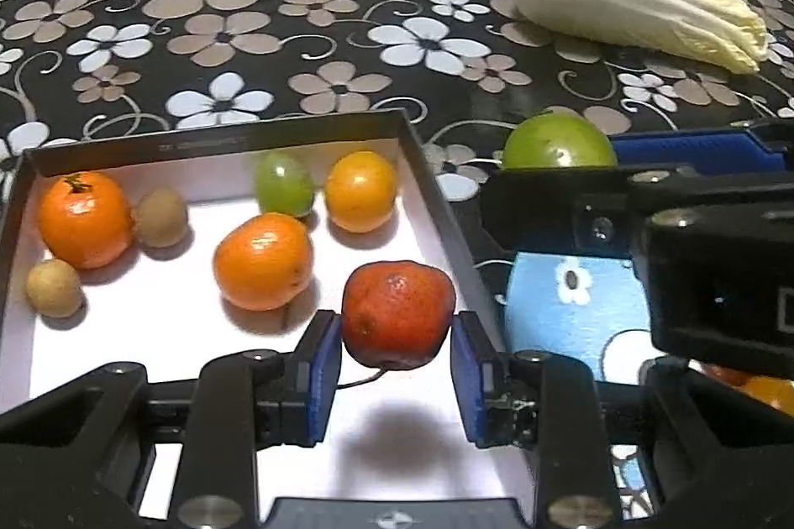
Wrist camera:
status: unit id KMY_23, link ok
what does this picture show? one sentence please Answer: a robot gripper holds a reddish fruit over a shallow white-lined box with several small fruits in it, on a dark flowered tablecloth.
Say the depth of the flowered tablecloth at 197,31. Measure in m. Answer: 0.401 m
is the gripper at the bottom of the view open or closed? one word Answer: closed
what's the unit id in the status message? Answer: the unit id is KMY_23.
